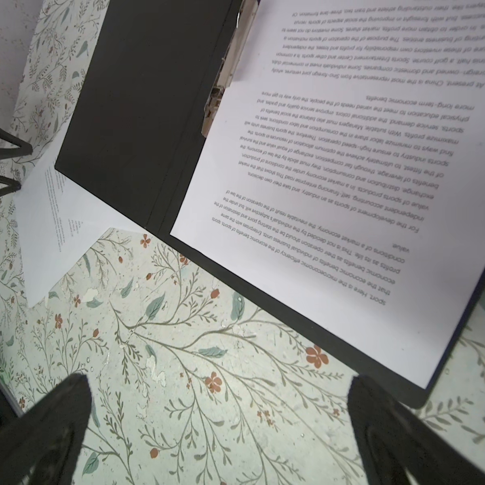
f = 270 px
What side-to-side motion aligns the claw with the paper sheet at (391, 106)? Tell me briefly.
Roughly 11.4 cm to the right.
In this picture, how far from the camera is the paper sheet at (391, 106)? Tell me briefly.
Approximately 17.7 cm.
